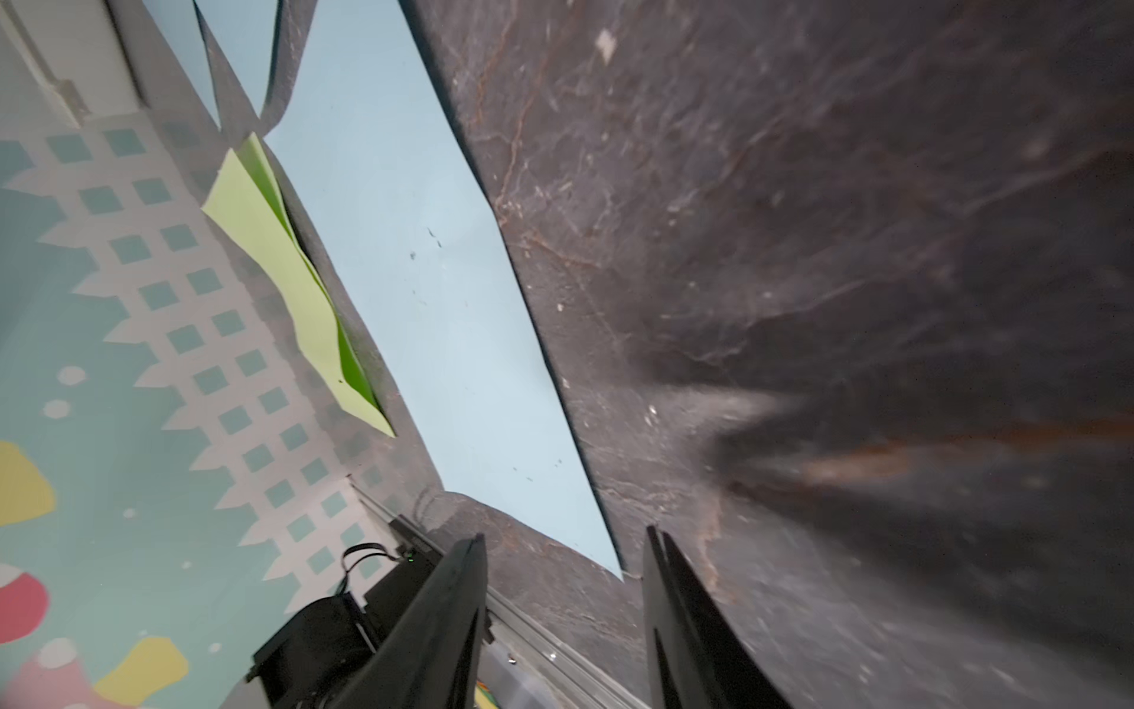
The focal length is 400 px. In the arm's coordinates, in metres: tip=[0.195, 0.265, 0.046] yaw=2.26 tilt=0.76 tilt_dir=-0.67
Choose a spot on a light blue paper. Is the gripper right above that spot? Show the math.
Light blue paper: pixel (364, 143)
Where the gripper would land: (646, 469)
Offset right in the image ≈ -0.134 m
Offset up in the image ≈ 0.067 m
Image right, in the arm's axes = (cos(yaw), sin(yaw)) = (cos(2.26), sin(2.26)) = (-0.636, 0.772)
Image up, in the arm's axes = (-sin(yaw), cos(yaw)) = (-0.772, -0.636)
Move = offset right * image right + offset up * image up = -0.134 * (-0.636, 0.772) + 0.067 * (-0.772, -0.636) = (0.034, -0.146) m
New position = tip + move = (0.195, 0.265) + (0.034, -0.146) = (0.229, 0.119) m
Length of the move = sqrt(0.034^2 + (-0.146)^2) = 0.150 m
Lined up (within 0.02 m)? 0.150 >= 0.02, so no
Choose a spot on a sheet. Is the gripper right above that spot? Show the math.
Sheet: pixel (245, 202)
Where the gripper would land: (646, 469)
Offset right in the image ≈ -0.323 m
Offset up in the image ≈ 0.009 m
Image right, in the arm's axes = (cos(yaw), sin(yaw)) = (cos(2.26), sin(2.26)) = (-0.636, 0.772)
Image up, in the arm's axes = (-sin(yaw), cos(yaw)) = (-0.772, -0.636)
Move = offset right * image right + offset up * image up = -0.323 * (-0.636, 0.772) + 0.009 * (-0.772, -0.636) = (0.198, -0.255) m
New position = tip + move = (0.195, 0.265) + (0.198, -0.255) = (0.393, 0.010) m
Length of the move = sqrt(0.198^2 + (-0.255)^2) = 0.323 m
Lined up (within 0.02 m)? 0.323 >= 0.02, so no
